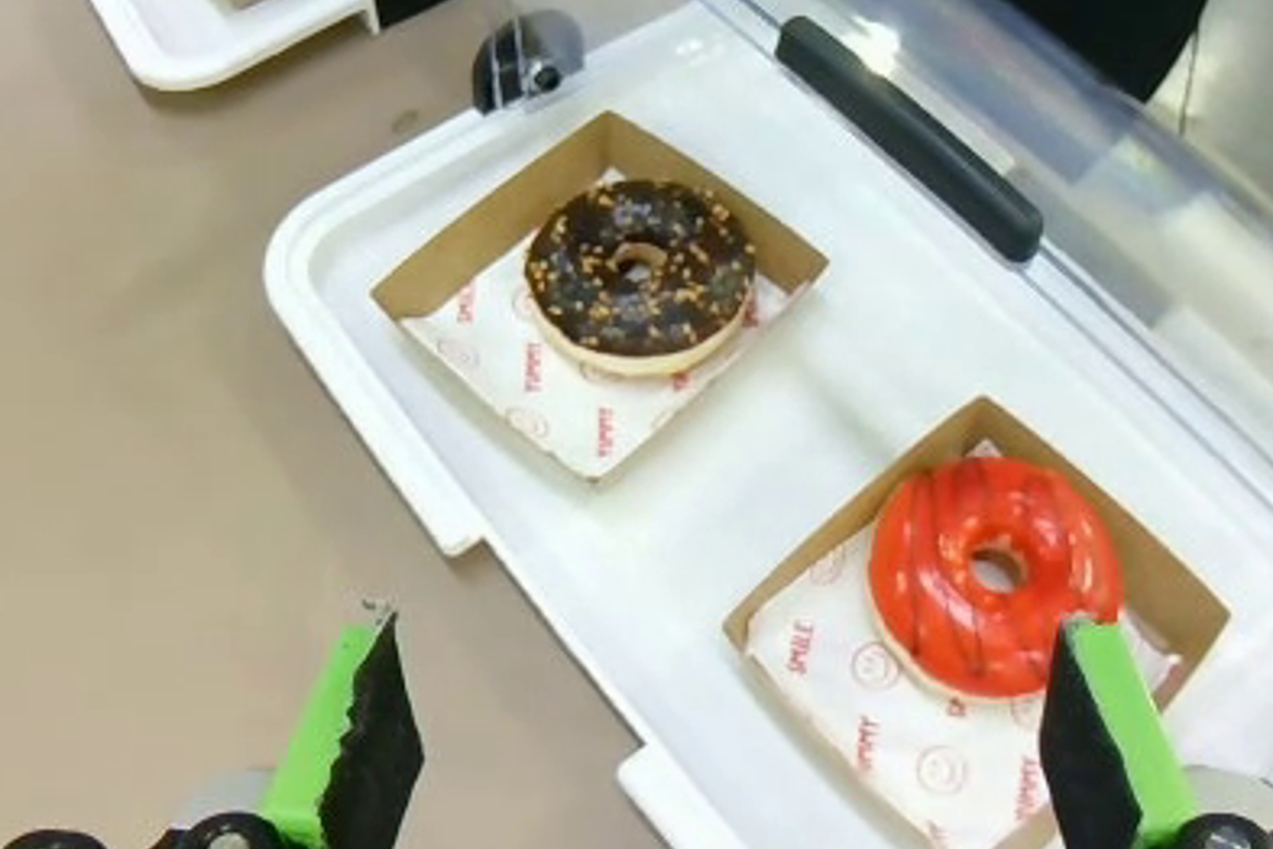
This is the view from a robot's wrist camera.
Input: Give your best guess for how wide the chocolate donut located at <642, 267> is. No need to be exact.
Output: 9 cm
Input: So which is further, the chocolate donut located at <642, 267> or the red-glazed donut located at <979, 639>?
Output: the chocolate donut
